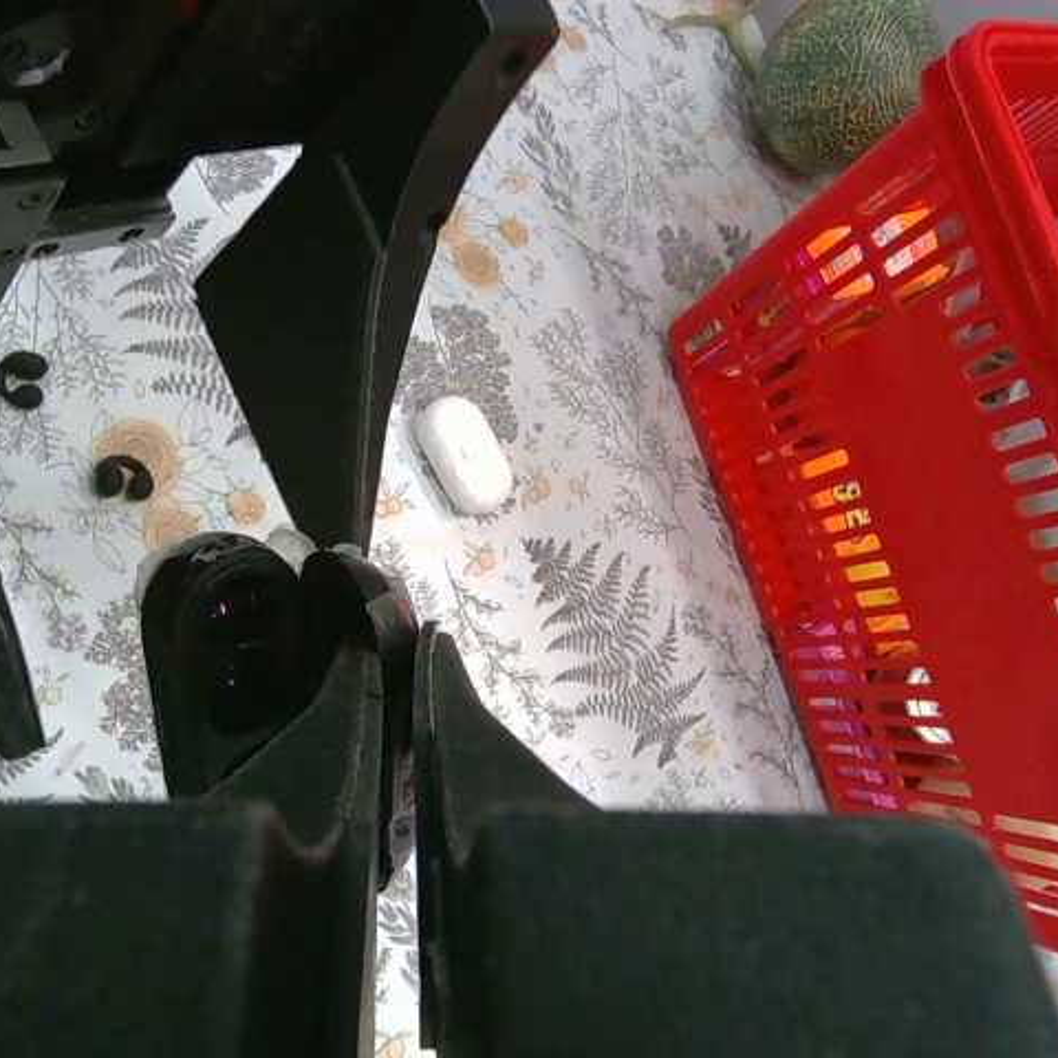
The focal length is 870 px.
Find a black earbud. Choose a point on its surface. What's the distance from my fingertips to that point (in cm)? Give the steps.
Where the fingertips would meet: pixel (402, 650), depth ~ 14.9 cm
Black earbud: pixel (20, 364), depth ~ 39.6 cm
Ahead = object depth - fingertip depth = 39.6 - 14.9 = 24.7 cm
Right of the fingertips ~ -17.8 cm
Down from the fingertips ~ -9.9 cm
Total distance = sqrt(ahead**2 + right**2 + down**2) = sqrt(24.7**2 + (-17.8)**2 + (-9.9)**2) = 32.0 cm
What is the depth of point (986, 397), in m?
0.389
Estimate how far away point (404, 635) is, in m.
0.135
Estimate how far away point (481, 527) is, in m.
0.487
